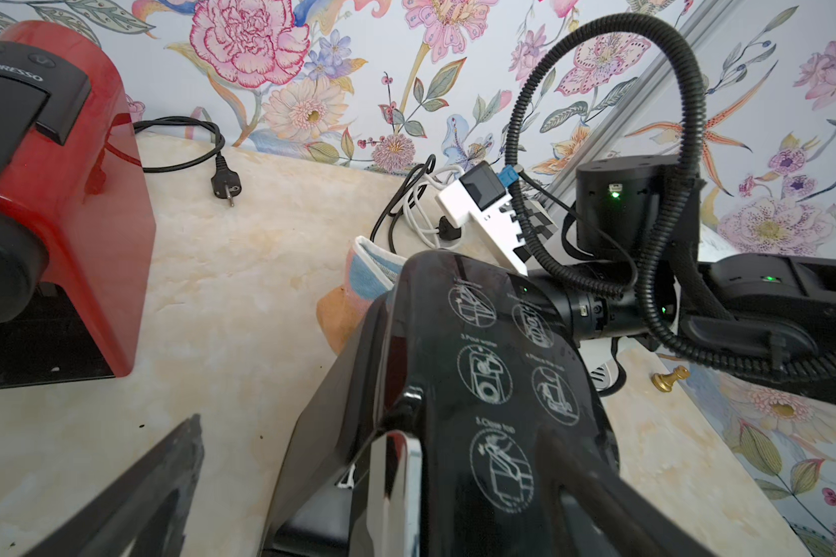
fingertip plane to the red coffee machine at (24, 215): 9.4 cm.
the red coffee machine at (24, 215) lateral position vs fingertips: Left 17.1 cm.
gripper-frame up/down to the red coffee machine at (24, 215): Up 2.7 cm.
